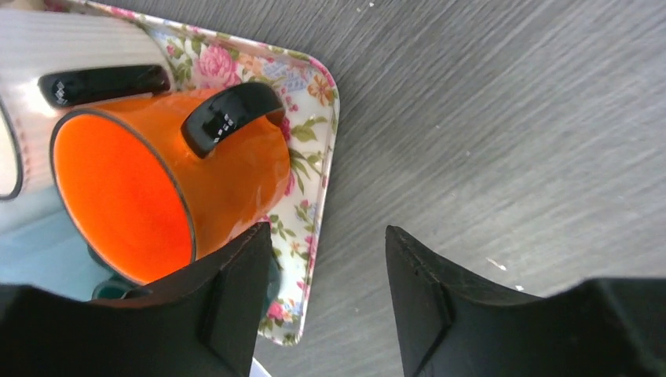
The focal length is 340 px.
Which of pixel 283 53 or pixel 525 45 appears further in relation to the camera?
pixel 283 53

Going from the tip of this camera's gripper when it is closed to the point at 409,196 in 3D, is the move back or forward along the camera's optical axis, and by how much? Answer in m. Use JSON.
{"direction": "forward", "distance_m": 0.037}

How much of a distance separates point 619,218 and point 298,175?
16.2 centimetres

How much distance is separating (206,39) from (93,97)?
7.1 centimetres

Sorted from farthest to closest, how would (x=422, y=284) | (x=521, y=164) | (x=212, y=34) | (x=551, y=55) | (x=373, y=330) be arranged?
(x=373, y=330), (x=212, y=34), (x=521, y=164), (x=551, y=55), (x=422, y=284)

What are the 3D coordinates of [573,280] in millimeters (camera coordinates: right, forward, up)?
(119, 165, -44)

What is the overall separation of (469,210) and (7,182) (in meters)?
0.221

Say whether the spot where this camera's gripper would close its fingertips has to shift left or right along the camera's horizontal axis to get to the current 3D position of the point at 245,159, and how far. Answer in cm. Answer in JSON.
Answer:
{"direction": "left", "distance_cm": 3.8}

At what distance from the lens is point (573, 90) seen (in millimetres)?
135

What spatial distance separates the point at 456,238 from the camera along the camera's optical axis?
183mm

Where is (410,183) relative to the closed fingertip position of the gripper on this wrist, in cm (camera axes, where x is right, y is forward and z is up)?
(4.4, 3.3, 2.2)

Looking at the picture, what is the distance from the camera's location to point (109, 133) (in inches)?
5.55

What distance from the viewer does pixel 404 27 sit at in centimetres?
15.4

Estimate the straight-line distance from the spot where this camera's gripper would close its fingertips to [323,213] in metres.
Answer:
0.050

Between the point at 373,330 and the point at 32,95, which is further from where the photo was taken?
the point at 373,330

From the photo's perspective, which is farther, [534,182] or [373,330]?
[373,330]

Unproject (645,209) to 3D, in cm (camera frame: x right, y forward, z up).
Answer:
(13.2, 14.1, -0.8)

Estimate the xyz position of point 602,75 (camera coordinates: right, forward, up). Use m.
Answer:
(0.104, 0.129, 0.044)

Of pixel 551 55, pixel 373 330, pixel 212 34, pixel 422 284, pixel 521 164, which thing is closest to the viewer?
pixel 422 284

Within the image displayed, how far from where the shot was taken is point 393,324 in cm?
22.8

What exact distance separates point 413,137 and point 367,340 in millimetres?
155

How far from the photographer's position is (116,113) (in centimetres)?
12.6

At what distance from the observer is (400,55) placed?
0.524 feet

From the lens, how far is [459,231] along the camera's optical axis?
0.181 m

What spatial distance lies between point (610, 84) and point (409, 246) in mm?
102

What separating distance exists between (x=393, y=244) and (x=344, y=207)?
8.0 cm

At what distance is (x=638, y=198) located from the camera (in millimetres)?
140
